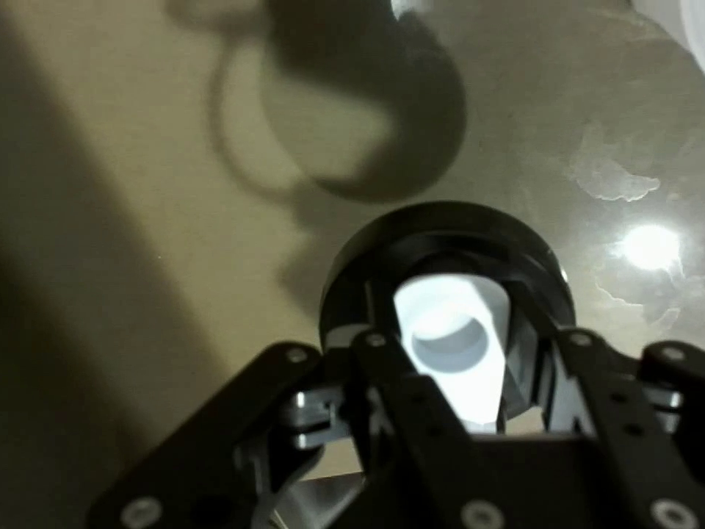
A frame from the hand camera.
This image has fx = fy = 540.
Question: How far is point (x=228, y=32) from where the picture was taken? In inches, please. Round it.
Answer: 11 in.

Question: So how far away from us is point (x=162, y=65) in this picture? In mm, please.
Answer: 302 mm.

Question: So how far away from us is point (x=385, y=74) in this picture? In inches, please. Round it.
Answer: 11 in.

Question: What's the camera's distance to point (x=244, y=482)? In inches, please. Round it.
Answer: 4 in.

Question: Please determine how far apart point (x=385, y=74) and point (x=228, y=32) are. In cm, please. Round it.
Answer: 9 cm.

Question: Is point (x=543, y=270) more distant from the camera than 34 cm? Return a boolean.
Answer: False

